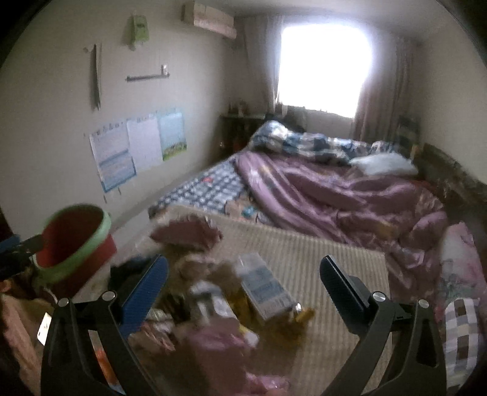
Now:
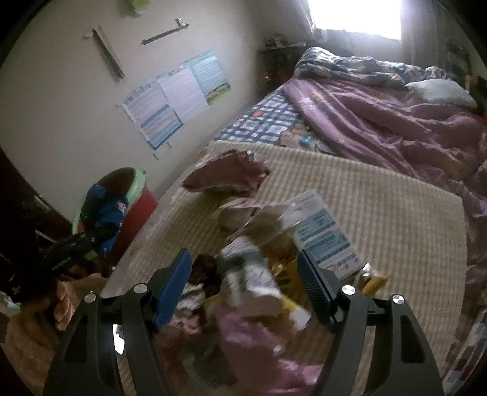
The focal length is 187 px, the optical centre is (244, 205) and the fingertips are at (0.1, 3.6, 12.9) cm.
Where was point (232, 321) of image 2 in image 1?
[206, 334]
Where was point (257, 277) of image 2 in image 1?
[221, 306]
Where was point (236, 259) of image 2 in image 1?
[203, 293]
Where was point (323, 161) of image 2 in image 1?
[264, 231]
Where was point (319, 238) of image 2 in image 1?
[261, 285]
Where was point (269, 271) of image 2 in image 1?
[228, 303]
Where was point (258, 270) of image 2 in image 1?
[220, 301]
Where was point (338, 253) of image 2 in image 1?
[276, 296]
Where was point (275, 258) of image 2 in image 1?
[227, 297]
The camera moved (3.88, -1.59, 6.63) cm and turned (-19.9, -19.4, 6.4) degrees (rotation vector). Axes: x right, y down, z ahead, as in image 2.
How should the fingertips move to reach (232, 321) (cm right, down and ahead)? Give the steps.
Same point in image 1: (206, 334)
Lens distortion: too large to triangulate
Depth ≈ 11.1 cm
Right of the camera ≈ -0.8 cm
Down from the camera ≈ 8.0 cm
Offset = (right, down, depth) - fingertips = (-0.8, 8.0, 11.1) - (0.1, 3.6, 12.9) = (-0.9, 4.4, -1.8) cm
Would the fingertips close on that exact spot? no
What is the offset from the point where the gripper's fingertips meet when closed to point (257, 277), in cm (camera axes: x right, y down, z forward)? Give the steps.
Same point in image 1: (221, 306)
Lens distortion: too large to triangulate
Depth ≈ 12.8 cm
Right of the camera ≈ 1.0 cm
Down from the camera ≈ 5.2 cm
Offset = (right, down, depth) - fingertips = (1.0, 5.2, 12.8) - (0.1, 3.6, 12.9) = (0.9, 1.6, -0.1) cm
Would the fingertips close on that exact spot? maybe
